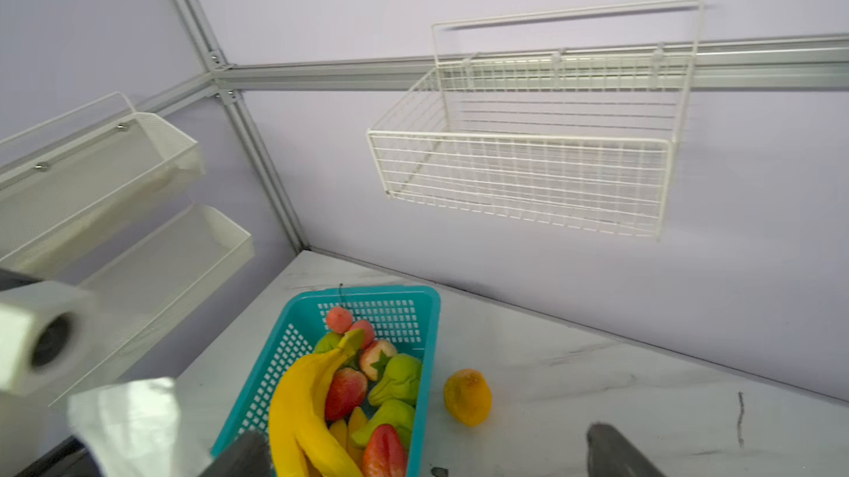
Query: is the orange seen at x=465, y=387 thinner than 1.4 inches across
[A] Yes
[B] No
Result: [B]
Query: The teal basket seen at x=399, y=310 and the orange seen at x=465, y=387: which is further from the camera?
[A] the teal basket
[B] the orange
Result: [A]
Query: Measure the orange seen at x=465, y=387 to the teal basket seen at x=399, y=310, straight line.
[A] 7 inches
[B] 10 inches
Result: [A]
